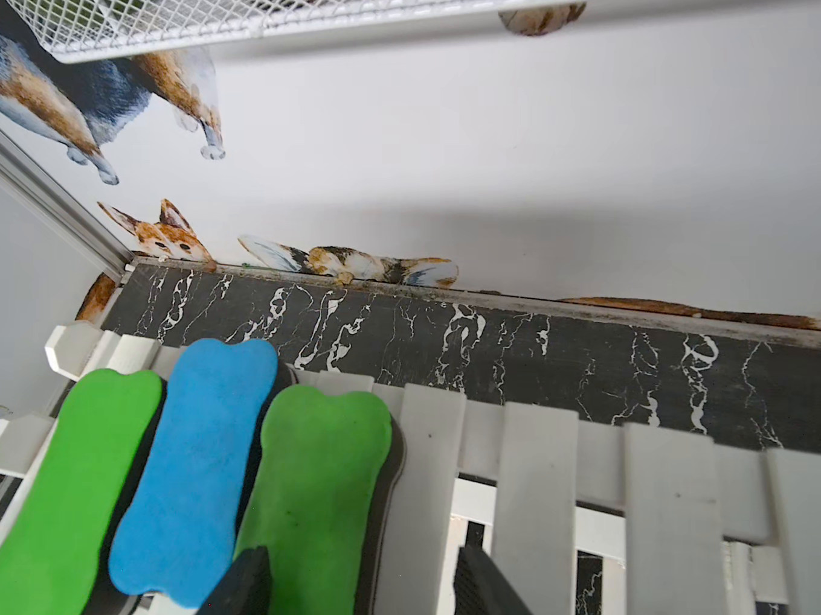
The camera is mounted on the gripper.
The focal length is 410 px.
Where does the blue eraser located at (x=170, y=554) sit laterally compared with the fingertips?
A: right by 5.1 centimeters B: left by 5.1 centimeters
B

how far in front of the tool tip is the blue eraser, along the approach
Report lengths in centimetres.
0.8 centimeters

